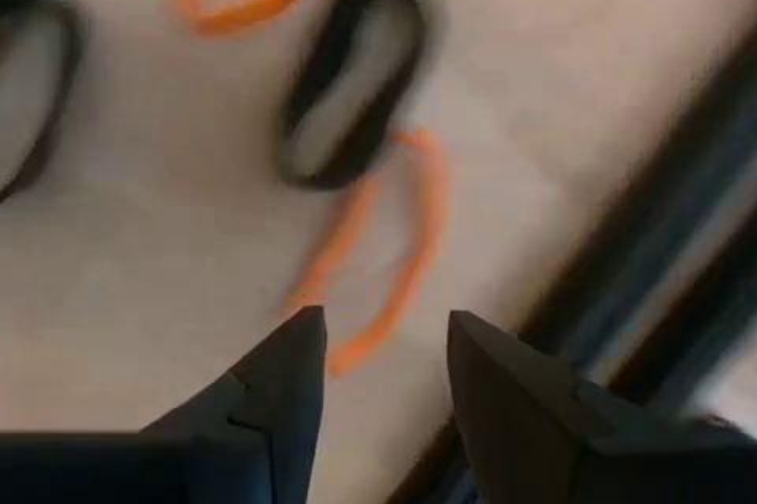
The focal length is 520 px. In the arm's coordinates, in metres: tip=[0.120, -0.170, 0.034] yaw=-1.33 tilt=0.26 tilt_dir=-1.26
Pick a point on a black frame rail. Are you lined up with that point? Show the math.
Black frame rail: pixel (689, 224)
Going straight down, the gripper lands at: (343, 257)
Gap right in the image ≈ 0.109 m
Gap up in the image ≈ 0.006 m
Image right, in the arm's axes = (cos(yaw), sin(yaw)) = (cos(-1.33), sin(-1.33)) = (0.238, -0.971)
Image up, in the arm's axes = (-sin(yaw), cos(yaw)) = (0.971, 0.238)
Move = gap right · image right + gap up · image up = 0.109 · (0.238, -0.971) + 0.006 · (0.971, 0.238) = (0.032, -0.104) m
Goal = tip + move = (0.120, -0.170) + (0.032, -0.104) = (0.152, -0.274) m
Length of the move = √(0.032² + (-0.104)²) = 0.109 m
Lined up (within 0.02 m)? 0.109 ≥ 0.02, so no
